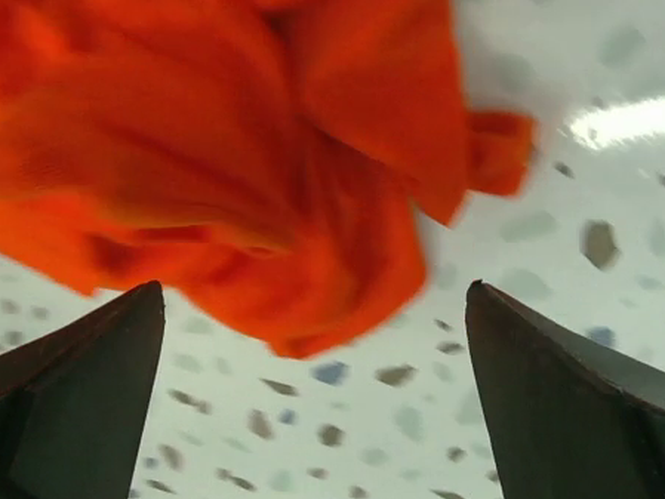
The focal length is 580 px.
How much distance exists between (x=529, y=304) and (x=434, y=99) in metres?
0.103

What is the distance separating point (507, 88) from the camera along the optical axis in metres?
0.205

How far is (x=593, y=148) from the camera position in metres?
0.208

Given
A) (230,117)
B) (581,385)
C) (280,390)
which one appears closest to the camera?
(581,385)

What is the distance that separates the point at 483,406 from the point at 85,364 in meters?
0.087

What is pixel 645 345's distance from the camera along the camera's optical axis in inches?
9.43

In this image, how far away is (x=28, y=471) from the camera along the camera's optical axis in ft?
0.264

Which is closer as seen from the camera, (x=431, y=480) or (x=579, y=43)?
(x=579, y=43)

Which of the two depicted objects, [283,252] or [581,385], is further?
[283,252]

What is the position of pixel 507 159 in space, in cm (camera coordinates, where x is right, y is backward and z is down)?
(6.1, -20.5, -3.2)

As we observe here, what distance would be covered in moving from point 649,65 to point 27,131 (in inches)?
7.73

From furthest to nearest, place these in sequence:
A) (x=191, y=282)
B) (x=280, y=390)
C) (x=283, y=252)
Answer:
(x=280, y=390) > (x=191, y=282) > (x=283, y=252)

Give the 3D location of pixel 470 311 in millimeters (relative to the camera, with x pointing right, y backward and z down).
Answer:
(34, -148, 15)

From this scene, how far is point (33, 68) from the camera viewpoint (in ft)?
0.549

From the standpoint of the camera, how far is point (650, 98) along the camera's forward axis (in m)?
0.196

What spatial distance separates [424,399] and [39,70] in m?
0.213

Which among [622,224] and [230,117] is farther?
[622,224]

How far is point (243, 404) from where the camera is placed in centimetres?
31.4

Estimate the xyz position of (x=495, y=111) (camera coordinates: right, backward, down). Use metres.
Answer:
(0.059, -0.210, -0.050)

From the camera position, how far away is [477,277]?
0.800 feet

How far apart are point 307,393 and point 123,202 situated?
0.541ft

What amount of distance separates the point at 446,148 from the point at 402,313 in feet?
0.304

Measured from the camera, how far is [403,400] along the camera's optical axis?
28.5cm
